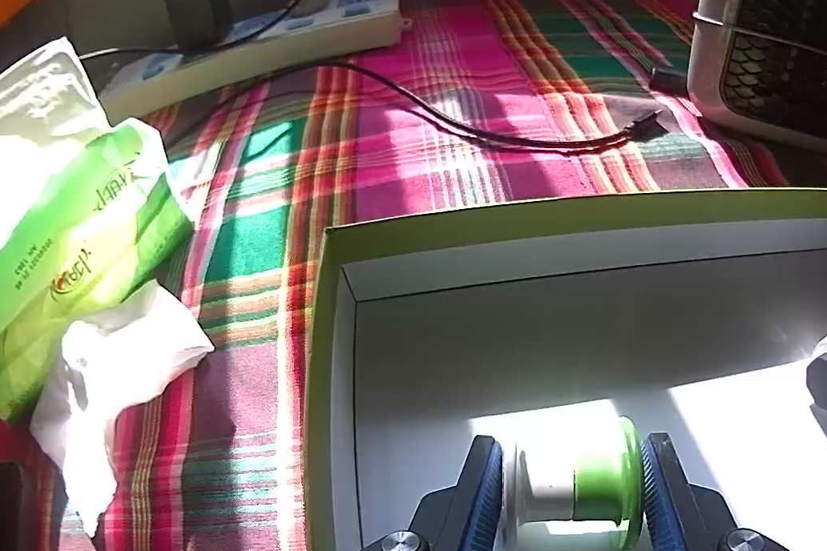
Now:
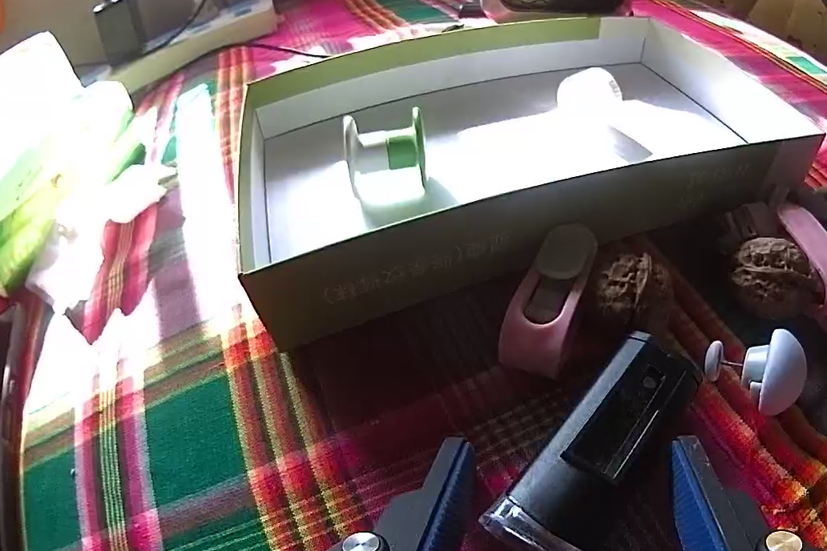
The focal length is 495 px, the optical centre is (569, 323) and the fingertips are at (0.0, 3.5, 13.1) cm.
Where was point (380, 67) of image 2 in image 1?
[559, 229]
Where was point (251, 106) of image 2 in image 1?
[340, 255]
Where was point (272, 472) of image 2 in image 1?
out of view
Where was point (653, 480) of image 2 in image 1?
out of view
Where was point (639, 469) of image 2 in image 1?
out of view
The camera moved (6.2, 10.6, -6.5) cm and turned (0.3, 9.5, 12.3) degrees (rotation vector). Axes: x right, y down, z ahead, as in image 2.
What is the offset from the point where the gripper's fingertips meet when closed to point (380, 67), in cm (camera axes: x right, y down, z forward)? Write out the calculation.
Same point in image 1: (559, 229)
Lens distortion: too large to triangulate
Estimated depth ≈ 21.5 cm
Right of the camera ≈ -9.7 cm
Down from the camera ≈ -13.1 cm
Offset = (right, down, depth) - fingertips = (-9.7, -13.1, 21.5) - (0.0, 3.5, 13.1) = (-9.7, -16.6, 8.4) cm
Between the fingers? no
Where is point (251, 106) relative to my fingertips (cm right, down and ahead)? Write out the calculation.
Same point in image 1: (340, 255)
Lens distortion: too large to triangulate
Estimated depth ≈ 18.4 cm
Right of the camera ≈ -15.2 cm
Down from the camera ≈ -10.4 cm
Offset = (right, down, depth) - fingertips = (-15.2, -10.4, 18.4) - (0.0, 3.5, 13.1) = (-15.2, -13.9, 5.3) cm
Between the fingers? no
